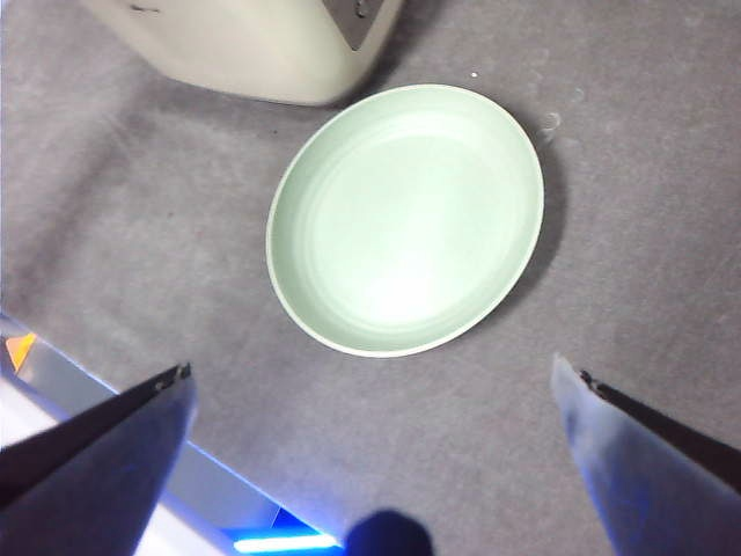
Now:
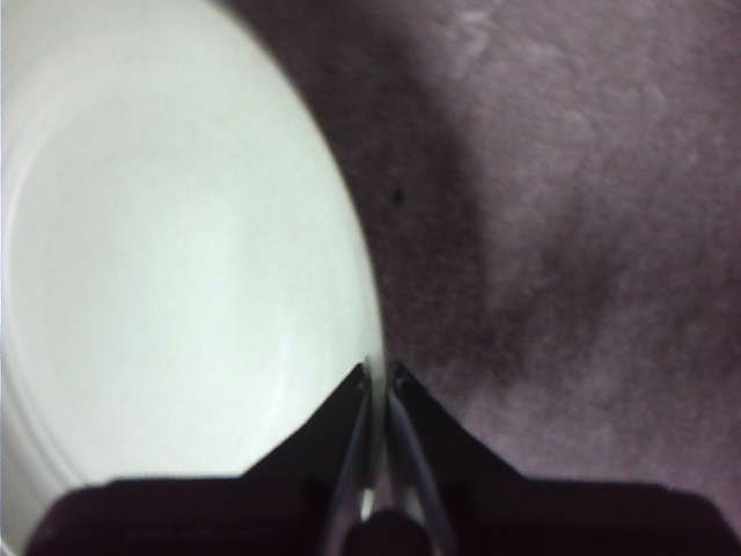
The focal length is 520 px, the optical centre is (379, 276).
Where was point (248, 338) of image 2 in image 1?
[439, 238]
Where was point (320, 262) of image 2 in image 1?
[477, 207]
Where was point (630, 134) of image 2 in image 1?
[603, 168]
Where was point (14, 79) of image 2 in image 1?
[347, 131]
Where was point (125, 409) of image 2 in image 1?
[369, 270]
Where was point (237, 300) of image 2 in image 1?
[437, 222]
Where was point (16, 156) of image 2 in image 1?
[338, 162]
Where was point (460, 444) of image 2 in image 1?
on the gripper
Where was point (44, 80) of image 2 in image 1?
[362, 133]
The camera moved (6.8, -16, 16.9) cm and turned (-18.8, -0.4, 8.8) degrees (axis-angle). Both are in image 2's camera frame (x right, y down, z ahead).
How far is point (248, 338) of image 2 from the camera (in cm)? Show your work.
In image 1: (439, 238)
Lens distortion: small
Corrected for the turn = (439, 238) rotated by (18.8, 0.4, -8.8) degrees = (427, 46)
Parallax in y = 46 - 338 = -292 px
Pixels from centre = 46 - 276 = -230 px
Depth = (focal length * move down - pixels from centre * move ahead) / parallax = (520 * (-16) - (-230) * 16.9) / (-292) = (-8320 - (-3887)) / (-292) = -4433 / (-292) = 15.2 cm
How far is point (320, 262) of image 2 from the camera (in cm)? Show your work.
In image 1: (477, 207)
Lens distortion: small
Corrected for the turn = (477, 207) rotated by (18.8, 0.4, -8.8) degrees = (465, 2)
Parallax in y = 2 - 262 = -260 px
Pixels from centre = 2 - 276 = -274 px
Depth = (focal length * move down - pixels from centre * move ahead) / parallax = (520 * (-16) - (-274) * 16.9) / (-260) = (-8320 - (-4630.6)) / (-260) = -3689.4 / (-260) = 14.2 cm
